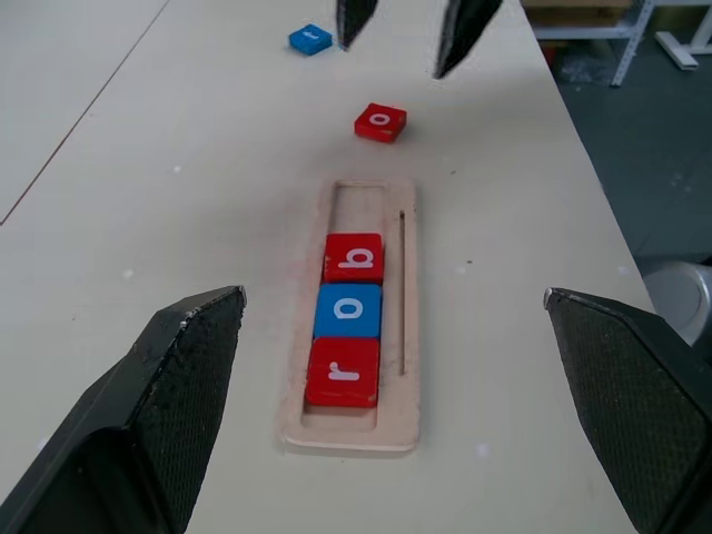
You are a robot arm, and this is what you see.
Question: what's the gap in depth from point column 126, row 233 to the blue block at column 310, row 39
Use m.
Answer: About 0.130 m

